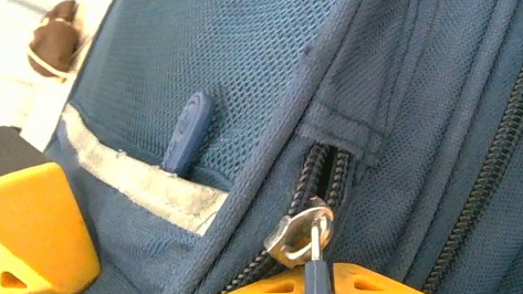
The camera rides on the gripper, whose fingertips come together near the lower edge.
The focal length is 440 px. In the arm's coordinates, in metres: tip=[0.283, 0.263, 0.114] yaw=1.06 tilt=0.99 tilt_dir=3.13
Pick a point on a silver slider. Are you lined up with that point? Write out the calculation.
Silver slider: at (299, 237)
Spot straight below the gripper: (326, 285)
Error right in the picture ≈ 0.006 m (measured in the arm's xy plane; from this camera angle, the point appears left of the landing spot)
Error up in the picture ≈ 0.008 m
Picture right, in the arm's axes = (cos(yaw), sin(yaw)) = (cos(1.06), sin(1.06)) = (0.489, 0.872)
Picture up, in the arm's axes = (-sin(yaw), cos(yaw)) = (-0.872, 0.489)
Move = error right × picture right + error up × picture up = 0.006 × (0.489, 0.872) + 0.008 × (-0.872, 0.489) = (-0.004, 0.009) m
Goal = tip + move = (0.283, 0.263) + (-0.004, 0.009) = (0.279, 0.272) m
Length of the move = √((-0.004)² + 0.009²) = 0.010 m
Lined up (within 0.02 m)? 0.010 < 0.02, so yes
